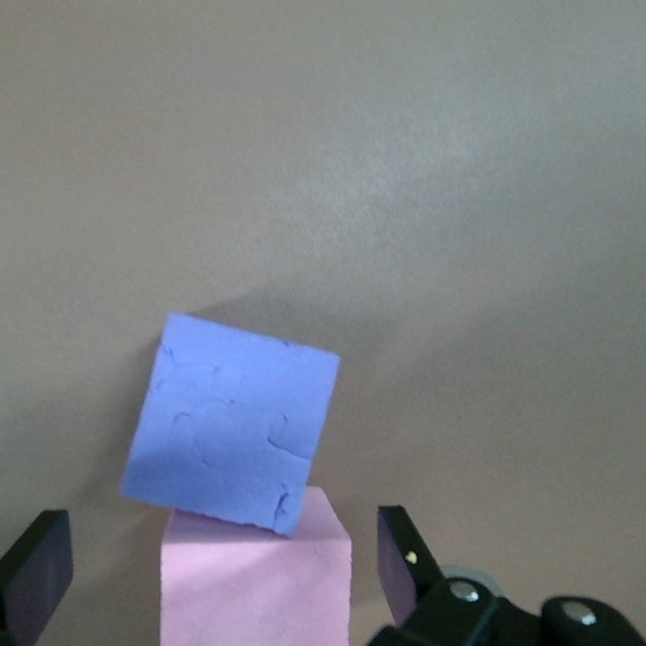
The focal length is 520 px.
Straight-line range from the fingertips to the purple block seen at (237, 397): 0.037 meters.
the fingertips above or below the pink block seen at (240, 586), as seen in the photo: Above.
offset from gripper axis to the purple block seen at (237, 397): Right: 0.003 meters / up: 0.034 meters.
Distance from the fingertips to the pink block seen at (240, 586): 0.031 meters.
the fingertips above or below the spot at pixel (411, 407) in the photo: Below.
